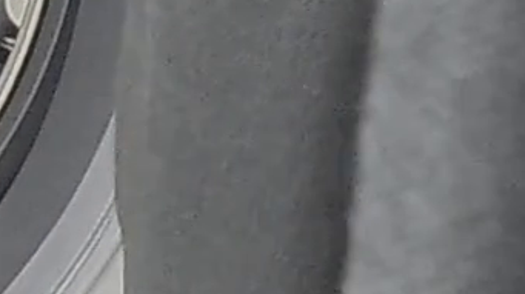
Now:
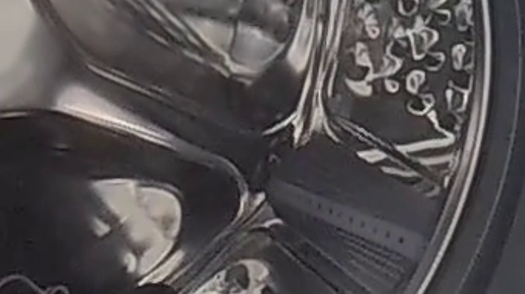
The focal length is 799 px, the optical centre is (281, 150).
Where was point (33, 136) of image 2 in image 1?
out of view
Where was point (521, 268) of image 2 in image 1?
[90, 38]
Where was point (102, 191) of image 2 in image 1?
out of view
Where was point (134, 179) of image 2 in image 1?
out of view
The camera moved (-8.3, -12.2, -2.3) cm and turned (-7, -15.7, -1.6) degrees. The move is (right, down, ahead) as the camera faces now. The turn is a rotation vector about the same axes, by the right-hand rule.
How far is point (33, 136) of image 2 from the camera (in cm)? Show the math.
Match in image 1: out of view, so can't triangulate
Depth by eye ≈ 44.2 cm
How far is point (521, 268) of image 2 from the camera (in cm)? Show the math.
Match in image 1: (90, 38)
Lens distortion: too large to triangulate
Depth by eye ≈ 30.5 cm
